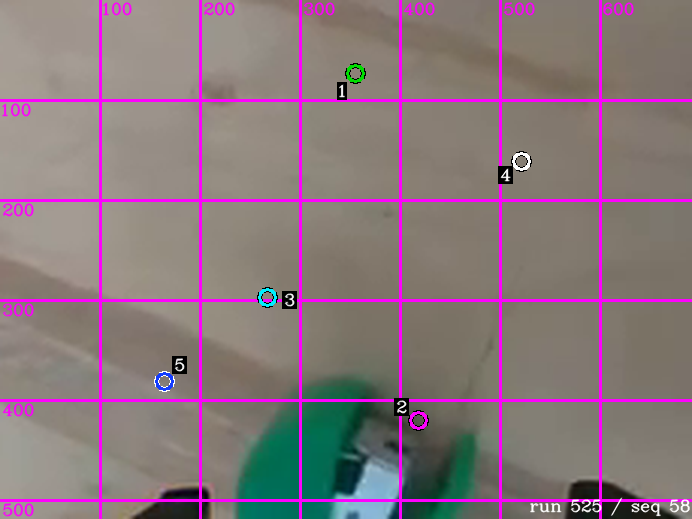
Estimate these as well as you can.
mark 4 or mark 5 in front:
Mark 4.
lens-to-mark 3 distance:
12.8 cm.
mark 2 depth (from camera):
12.7 cm.
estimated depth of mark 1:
11.8 cm.
